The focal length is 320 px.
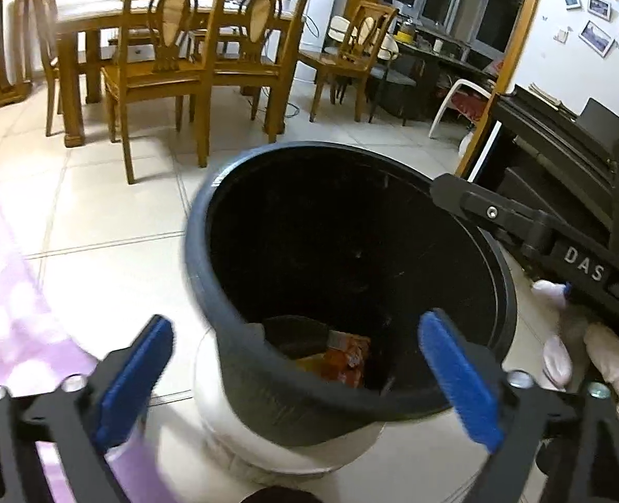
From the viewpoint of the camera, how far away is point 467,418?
7.8 centimetres

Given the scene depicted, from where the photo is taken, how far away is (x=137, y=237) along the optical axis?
3.676ft

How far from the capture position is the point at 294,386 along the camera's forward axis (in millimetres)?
140

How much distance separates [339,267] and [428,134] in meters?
2.828

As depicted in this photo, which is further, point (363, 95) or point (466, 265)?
point (363, 95)

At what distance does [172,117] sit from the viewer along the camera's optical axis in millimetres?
1859

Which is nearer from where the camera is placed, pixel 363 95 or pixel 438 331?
pixel 438 331

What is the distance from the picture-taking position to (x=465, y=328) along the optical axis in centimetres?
27.4

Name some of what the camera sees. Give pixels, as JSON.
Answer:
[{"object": "trash bin", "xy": [221, 297]}]

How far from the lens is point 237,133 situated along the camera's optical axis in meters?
1.867

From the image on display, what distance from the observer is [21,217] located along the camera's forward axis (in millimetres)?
991

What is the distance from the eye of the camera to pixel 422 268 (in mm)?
353

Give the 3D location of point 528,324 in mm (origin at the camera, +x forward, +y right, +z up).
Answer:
(1238, 1037, -360)

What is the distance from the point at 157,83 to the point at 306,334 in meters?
1.230

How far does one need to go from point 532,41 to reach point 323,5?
84.35 inches

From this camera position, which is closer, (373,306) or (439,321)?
(439,321)

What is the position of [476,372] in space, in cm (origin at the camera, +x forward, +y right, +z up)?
(8.0, 4.9, -3.6)

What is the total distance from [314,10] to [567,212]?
2912 mm
